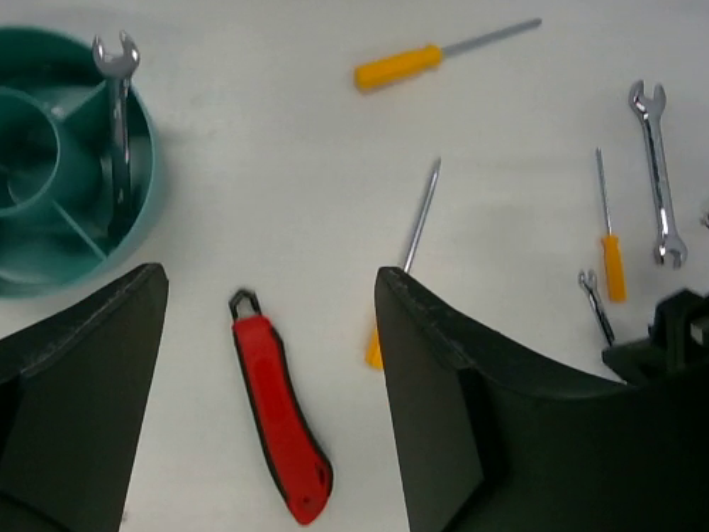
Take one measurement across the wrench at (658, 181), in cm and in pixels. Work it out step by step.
Physical span: about 13.0 cm
Opposite edges: (647, 97), (670, 260)
Span in the image = sqrt((670 - 647)^2 + (260 - 97)^2) = 165 px
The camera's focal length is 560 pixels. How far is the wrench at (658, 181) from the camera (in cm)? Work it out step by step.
Depth = focal length * physical span / span in the image = 560 * 13.0 / 165 = 44.1 cm
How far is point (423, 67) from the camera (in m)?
0.409
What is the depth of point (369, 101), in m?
0.413
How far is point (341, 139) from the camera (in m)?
0.408
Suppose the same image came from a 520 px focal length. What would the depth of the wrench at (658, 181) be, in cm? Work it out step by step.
Depth = focal length * physical span / span in the image = 520 * 13.0 / 165 = 41.0 cm
